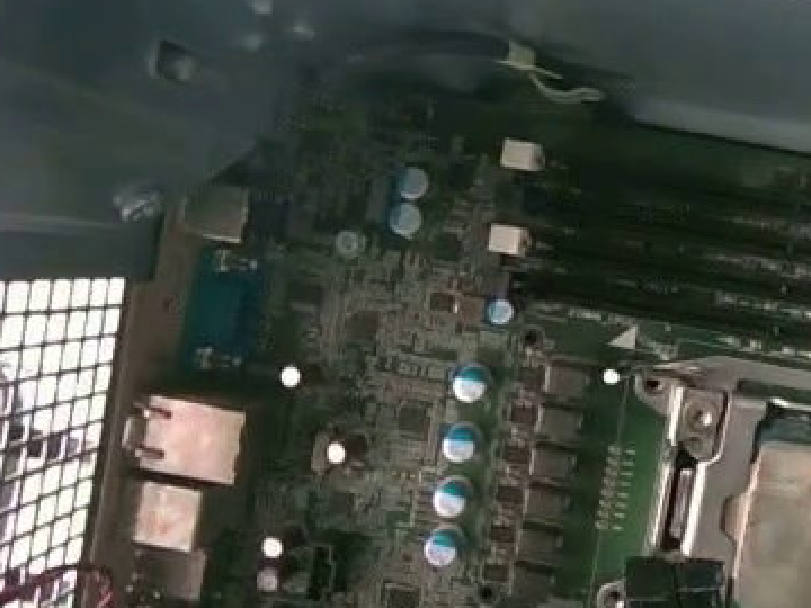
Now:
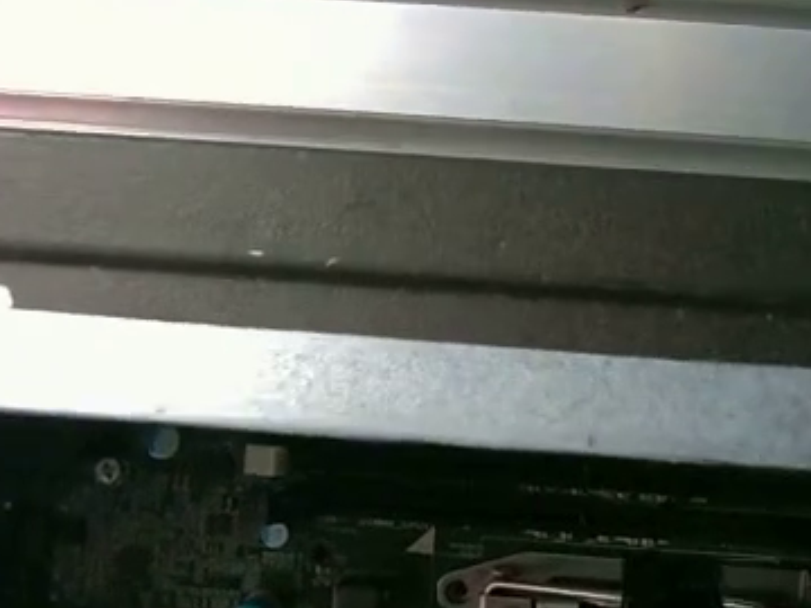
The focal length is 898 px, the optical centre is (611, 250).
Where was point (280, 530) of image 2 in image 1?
[505, 308]
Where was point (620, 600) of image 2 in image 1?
[801, 407]
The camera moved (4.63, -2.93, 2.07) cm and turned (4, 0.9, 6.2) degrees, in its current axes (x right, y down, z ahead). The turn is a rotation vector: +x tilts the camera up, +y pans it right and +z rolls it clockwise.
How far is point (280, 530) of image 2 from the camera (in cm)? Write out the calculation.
Same point in image 1: (505, 308)
Lens distortion: small
With the camera's turn undone = (505, 308) rotated by (-4, -0.9, -6.2) degrees = (500, 383)
Shift in x = 500 - 280 = 220 px
Pixels from centre = 500 - 611 = -111 px
Depth = (focal length * move right - pixels from centre * move ahead) / shift = (898 * 4.63 - (-111) * 2.07) / 220 = (4157.74 - (-229.77)) / 220 = 4387.51 / 220 = 19.9 cm
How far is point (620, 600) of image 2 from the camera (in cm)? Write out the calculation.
Same point in image 1: (801, 407)
Lens distortion: small
With the camera's turn undone = (801, 407) rotated by (-4, -0.9, -6.2) degrees = (808, 451)
Shift in x = 808 - 620 = 188 px
Pixels from centre = 808 - 611 = 197 px
Depth = (focal length * move right - pixels from centre * move ahead) / shift = (898 * 4.63 - 197 * 2.07) / 188 = (4157.74 - 407.79) / 188 = 3749.95 / 188 = 19.9 cm
